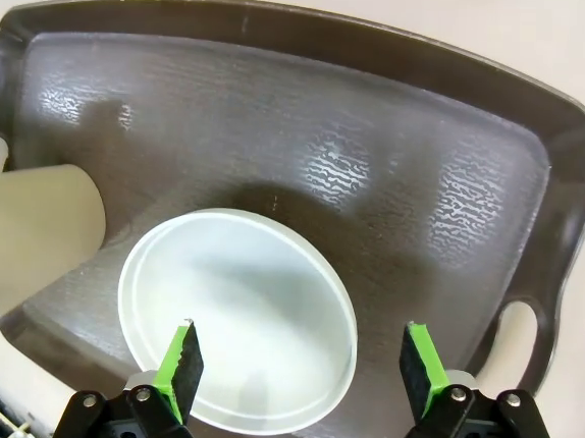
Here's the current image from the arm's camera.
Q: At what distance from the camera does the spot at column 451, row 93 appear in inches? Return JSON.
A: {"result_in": 6.2}
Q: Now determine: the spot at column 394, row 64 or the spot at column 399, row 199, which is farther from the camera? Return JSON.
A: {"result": "spot at column 399, row 199"}
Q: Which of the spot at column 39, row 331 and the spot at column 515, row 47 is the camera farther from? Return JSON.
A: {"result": "spot at column 39, row 331"}
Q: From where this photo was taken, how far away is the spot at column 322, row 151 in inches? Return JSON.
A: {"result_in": 7.0}
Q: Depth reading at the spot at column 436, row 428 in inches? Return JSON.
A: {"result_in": 3.2}
